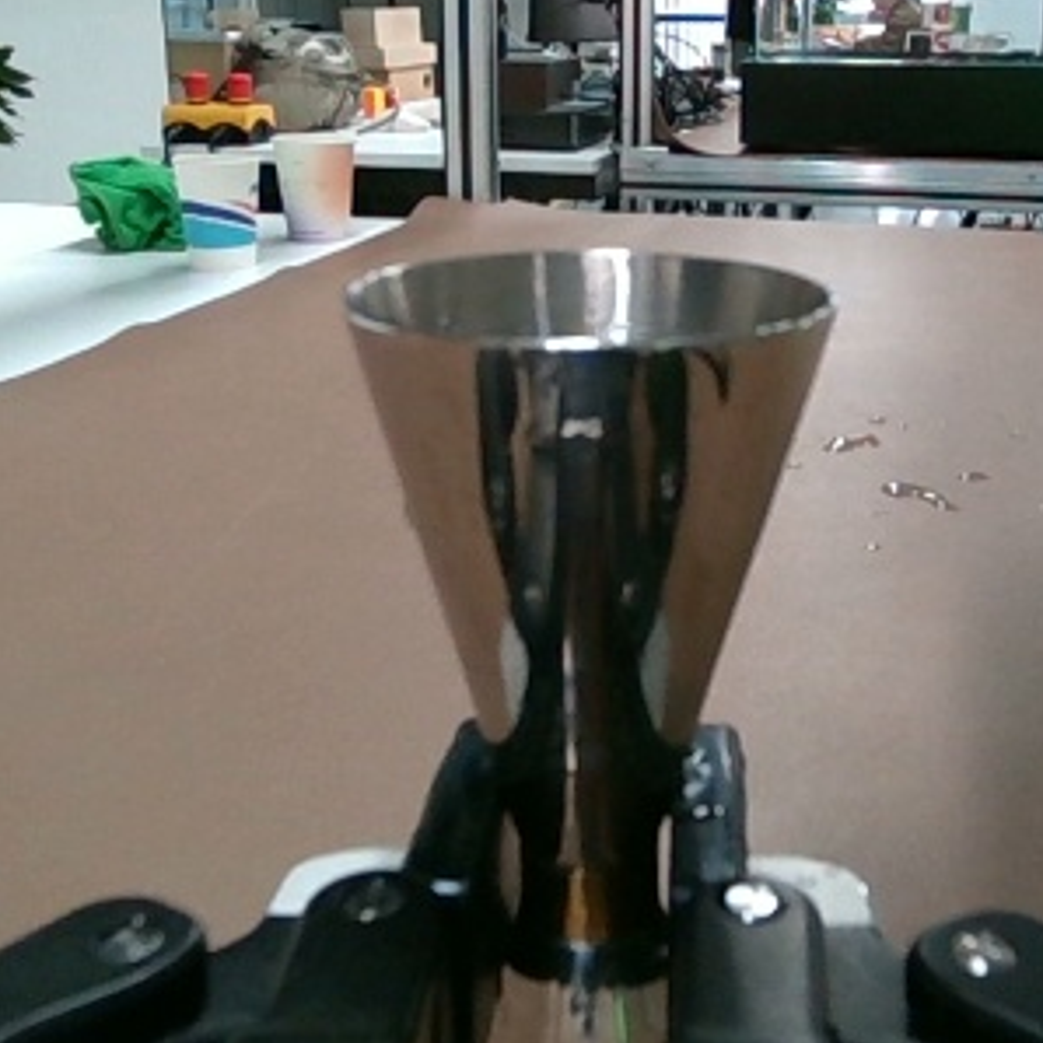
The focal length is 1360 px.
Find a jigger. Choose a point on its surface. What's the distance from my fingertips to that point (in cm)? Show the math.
Where the fingertips would meet: at (594, 849), depth: about 16.4 cm
Jigger: at (586, 407), depth: about 10.9 cm
Ahead = object depth - fingertip depth = 10.9 - 16.4 = -5.5 cm
Right of the fingertips: about 0.3 cm
Down from the fingertips: about -5.7 cm
Straight-line distance = sqrt(ahead^2 + right^2 + down^2) = sqrt((-5.5)^2 + 0.3^2 + (-5.7)^2) = 7.9 cm
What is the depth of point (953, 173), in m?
1.783
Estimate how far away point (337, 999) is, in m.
0.102
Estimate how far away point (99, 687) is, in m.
0.382
